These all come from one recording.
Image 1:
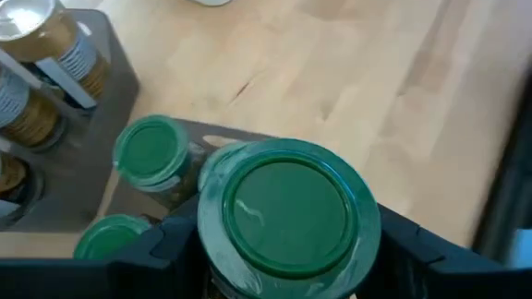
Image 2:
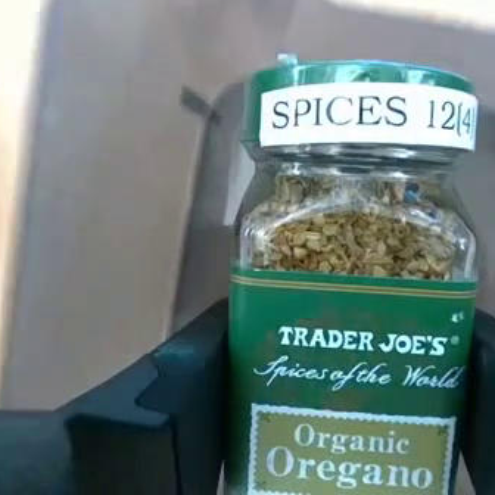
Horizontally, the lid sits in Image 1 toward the left.
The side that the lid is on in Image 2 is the right.
